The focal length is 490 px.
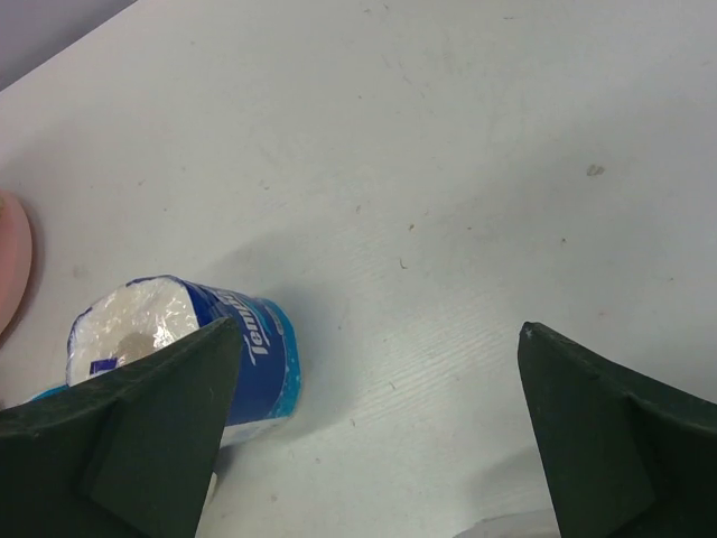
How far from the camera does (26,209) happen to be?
0.512 meters

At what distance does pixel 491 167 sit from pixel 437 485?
0.221 metres

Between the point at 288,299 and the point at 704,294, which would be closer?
the point at 704,294

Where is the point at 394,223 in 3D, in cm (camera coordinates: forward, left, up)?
(36.3, -2.8, 3.4)

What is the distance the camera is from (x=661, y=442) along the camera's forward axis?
69 mm

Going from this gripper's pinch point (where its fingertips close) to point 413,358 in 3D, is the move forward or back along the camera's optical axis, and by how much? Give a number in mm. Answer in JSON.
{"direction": "forward", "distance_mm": 188}

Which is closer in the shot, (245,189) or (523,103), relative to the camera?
(523,103)

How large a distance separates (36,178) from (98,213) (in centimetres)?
10.2

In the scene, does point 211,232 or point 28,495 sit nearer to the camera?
point 28,495

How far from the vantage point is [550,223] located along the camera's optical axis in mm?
321

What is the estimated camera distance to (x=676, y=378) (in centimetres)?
27.7

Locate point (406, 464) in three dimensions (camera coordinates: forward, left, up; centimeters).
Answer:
(32.5, -3.2, -13.1)

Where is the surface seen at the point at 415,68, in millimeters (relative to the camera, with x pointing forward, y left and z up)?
(383, -45, 159)

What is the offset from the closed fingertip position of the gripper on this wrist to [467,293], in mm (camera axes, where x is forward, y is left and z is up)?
(183, -70, 1)

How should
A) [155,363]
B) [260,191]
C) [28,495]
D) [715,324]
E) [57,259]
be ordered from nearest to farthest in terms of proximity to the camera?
[28,495]
[155,363]
[715,324]
[260,191]
[57,259]

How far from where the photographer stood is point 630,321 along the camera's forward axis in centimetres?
29.2

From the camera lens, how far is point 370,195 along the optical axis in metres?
0.375

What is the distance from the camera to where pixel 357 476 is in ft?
1.100

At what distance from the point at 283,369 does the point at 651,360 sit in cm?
23.6

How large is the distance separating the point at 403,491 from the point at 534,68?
0.312m

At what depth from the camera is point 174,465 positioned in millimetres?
105

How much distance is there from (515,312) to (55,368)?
40.8cm

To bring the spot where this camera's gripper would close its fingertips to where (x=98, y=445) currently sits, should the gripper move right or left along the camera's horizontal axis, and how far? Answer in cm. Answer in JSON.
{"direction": "left", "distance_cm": 4.7}

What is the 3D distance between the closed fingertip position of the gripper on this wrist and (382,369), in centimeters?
20.2

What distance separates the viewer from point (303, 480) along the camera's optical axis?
1.145 feet

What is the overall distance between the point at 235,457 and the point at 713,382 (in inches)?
12.81

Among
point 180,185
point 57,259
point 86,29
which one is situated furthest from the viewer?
point 86,29
